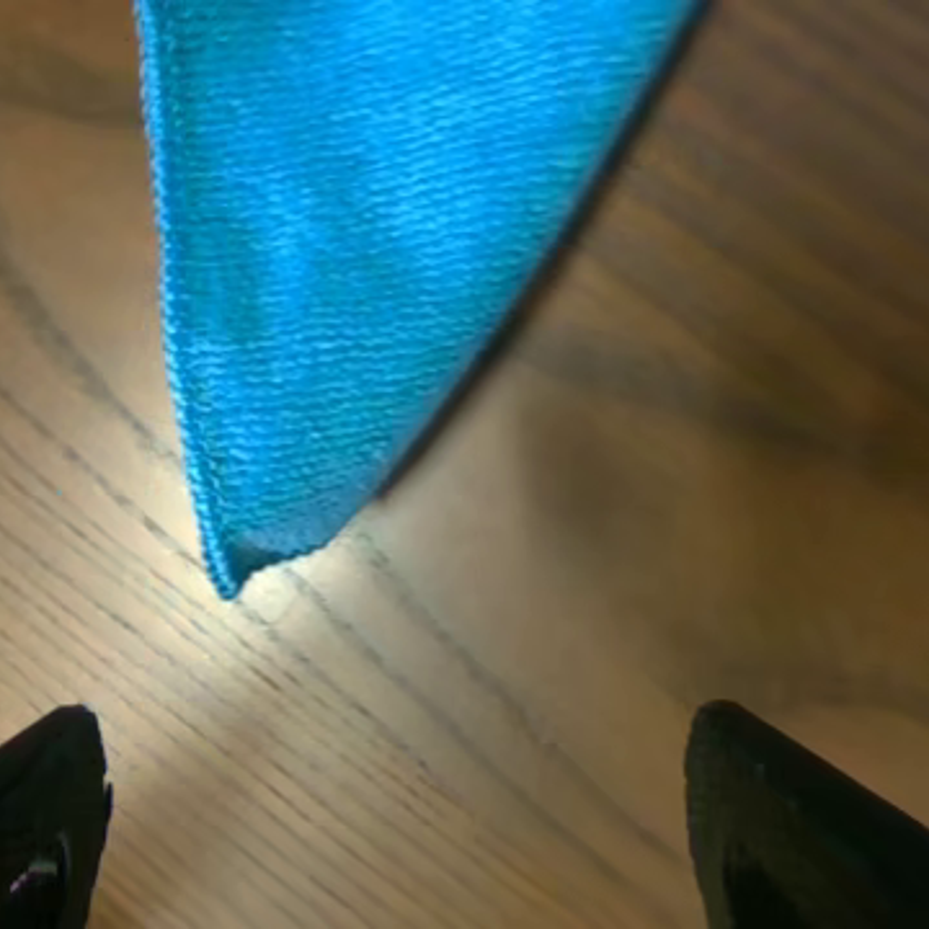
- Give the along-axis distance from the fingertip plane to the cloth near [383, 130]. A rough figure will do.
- The cloth near [383, 130]: 0.07m.
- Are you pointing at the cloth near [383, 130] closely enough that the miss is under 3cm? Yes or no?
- no
